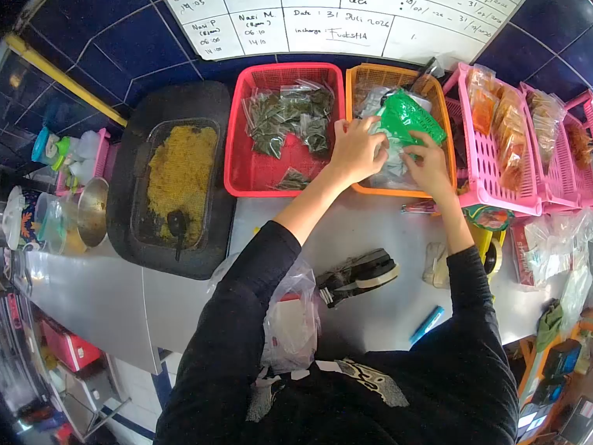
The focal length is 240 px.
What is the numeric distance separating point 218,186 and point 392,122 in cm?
36.3

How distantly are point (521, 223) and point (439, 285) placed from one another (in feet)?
1.070

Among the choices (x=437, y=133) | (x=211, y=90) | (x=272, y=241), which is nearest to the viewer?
(x=272, y=241)

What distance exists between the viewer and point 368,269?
422 mm

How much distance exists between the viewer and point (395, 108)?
1.318 feet

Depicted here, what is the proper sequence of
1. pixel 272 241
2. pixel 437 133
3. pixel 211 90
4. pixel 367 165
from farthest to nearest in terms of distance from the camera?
pixel 211 90 > pixel 437 133 > pixel 367 165 > pixel 272 241

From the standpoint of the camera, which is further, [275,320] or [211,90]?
[211,90]

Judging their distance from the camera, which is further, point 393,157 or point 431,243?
point 431,243

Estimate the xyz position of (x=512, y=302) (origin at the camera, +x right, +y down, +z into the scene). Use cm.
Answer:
(66.6, 25.3, 49.3)

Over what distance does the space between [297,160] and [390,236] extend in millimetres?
270

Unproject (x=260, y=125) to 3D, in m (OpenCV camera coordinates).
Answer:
(-0.082, -0.211, 0.492)

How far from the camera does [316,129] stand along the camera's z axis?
1.599ft

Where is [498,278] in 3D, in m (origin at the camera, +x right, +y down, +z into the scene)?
(0.569, 0.161, 0.491)

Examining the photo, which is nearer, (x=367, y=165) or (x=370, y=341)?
(x=367, y=165)

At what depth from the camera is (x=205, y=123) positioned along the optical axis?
46.8 centimetres

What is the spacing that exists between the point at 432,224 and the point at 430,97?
11.90 inches

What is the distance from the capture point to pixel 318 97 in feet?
1.649

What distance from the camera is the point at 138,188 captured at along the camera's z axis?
470 millimetres

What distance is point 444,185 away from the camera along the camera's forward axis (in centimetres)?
33.3

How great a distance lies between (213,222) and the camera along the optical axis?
481 mm

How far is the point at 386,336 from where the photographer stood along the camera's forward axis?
18.63 inches

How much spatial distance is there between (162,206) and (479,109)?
0.703 meters

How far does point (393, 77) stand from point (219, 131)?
0.403 metres
